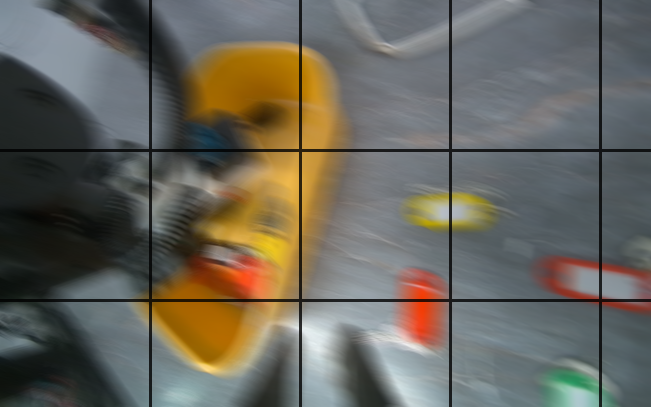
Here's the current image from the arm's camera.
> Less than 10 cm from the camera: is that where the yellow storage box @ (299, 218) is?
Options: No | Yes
No
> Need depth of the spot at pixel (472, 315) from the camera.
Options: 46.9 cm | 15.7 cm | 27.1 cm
15.7 cm
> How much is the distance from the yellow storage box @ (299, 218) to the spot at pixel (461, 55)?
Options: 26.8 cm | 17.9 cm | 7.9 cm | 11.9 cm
17.9 cm
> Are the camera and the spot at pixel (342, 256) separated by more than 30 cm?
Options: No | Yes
No
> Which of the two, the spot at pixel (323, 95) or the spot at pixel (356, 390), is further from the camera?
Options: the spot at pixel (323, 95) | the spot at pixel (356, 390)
the spot at pixel (323, 95)
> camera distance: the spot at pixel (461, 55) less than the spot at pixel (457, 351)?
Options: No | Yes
No
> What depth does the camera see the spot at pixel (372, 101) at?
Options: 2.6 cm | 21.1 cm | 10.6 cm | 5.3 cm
21.1 cm
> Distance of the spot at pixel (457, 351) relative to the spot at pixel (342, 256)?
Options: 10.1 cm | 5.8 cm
10.1 cm
